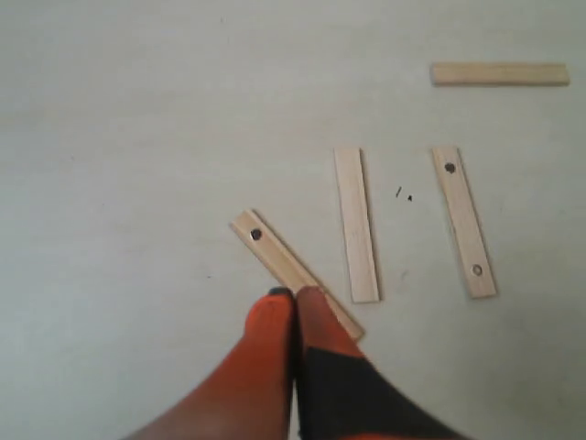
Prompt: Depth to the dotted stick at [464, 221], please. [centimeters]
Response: 31.9 cm

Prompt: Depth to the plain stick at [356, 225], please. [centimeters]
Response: 31.1 cm

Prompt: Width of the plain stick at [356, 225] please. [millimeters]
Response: 19 mm

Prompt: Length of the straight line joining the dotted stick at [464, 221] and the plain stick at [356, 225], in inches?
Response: 3.0 in

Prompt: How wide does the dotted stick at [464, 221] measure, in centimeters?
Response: 2.0 cm

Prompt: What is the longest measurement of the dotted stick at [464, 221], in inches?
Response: 4.3 in

